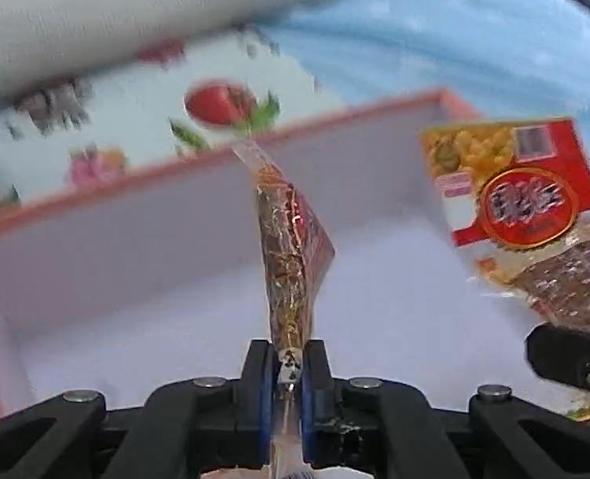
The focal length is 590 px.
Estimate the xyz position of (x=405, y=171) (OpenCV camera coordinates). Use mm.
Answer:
(85, -52, 443)

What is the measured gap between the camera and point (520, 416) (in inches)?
3.53

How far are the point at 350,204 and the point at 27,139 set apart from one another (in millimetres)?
291

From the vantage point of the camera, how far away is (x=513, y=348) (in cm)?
39.9

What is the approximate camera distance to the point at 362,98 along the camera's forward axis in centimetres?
56.3

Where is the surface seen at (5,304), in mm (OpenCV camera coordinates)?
(-177, 41, 328)

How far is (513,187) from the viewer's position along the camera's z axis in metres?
0.210

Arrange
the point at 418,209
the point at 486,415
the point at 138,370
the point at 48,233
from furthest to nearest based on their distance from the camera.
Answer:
the point at 418,209 > the point at 138,370 > the point at 48,233 > the point at 486,415

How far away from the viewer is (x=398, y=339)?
0.400 metres

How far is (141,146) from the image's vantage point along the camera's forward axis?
49.0cm

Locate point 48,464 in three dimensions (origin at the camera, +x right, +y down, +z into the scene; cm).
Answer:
(-3.4, 3.1, 7.2)

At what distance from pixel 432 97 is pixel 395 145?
0.044 m

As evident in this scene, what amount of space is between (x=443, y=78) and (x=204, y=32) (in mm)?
261

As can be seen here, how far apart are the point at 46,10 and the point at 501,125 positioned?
1.537ft

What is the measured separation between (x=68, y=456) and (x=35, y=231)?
0.838 feet

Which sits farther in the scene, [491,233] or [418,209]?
[418,209]

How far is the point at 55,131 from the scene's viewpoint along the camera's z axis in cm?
49.3

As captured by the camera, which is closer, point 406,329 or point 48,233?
point 48,233

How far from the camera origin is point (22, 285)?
1.066 feet

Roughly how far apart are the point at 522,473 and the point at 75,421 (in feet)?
0.221

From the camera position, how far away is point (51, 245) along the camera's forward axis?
318mm

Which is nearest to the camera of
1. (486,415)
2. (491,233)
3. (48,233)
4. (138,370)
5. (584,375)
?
(486,415)

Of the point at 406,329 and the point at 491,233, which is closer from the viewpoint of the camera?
the point at 491,233
